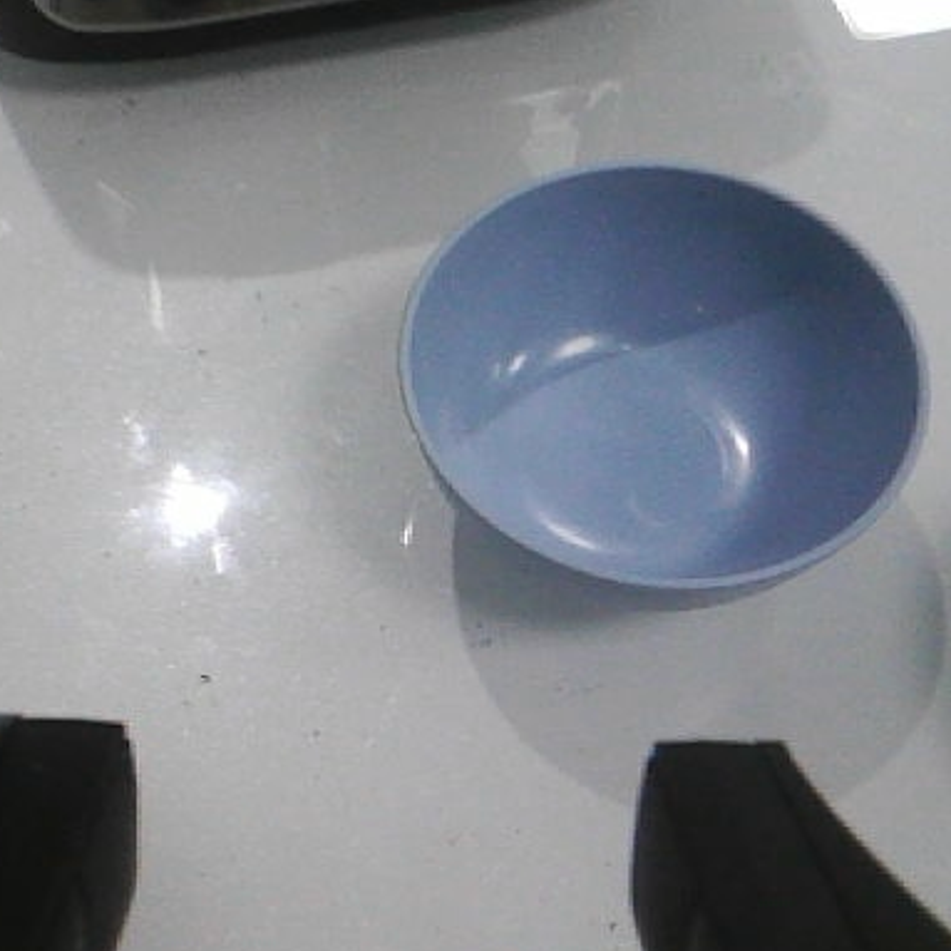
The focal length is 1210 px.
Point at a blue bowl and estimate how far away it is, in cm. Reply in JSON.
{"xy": [664, 368], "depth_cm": 37.0}
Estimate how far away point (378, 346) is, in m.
0.384
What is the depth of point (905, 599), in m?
0.340
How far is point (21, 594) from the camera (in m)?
0.345
